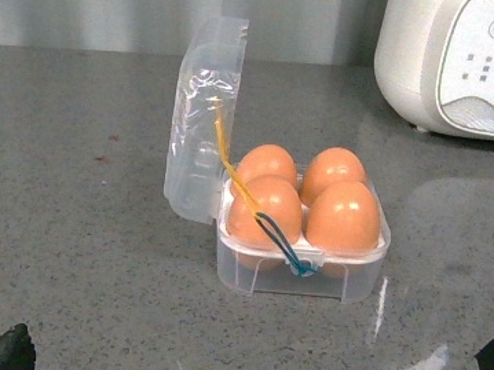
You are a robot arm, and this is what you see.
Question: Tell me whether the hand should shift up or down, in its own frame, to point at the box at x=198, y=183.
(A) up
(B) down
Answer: (B) down

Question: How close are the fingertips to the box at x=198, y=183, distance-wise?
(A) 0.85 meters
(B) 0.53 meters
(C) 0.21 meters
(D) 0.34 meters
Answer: (C) 0.21 meters

